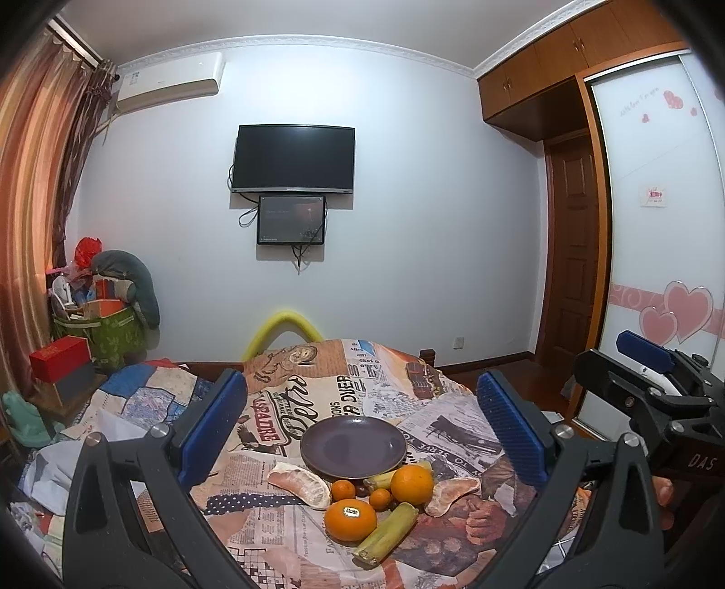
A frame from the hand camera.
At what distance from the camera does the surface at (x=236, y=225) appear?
I'd estimate 1527 mm.
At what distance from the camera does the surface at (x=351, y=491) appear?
I'd estimate 334 mm.
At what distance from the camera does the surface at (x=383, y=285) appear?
I'd estimate 1814 mm.
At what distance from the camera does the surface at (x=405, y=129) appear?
I'd estimate 1676 mm.
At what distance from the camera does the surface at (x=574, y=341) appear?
I'd estimate 1744 mm.
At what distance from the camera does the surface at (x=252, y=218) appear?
I'd estimate 1544 mm.
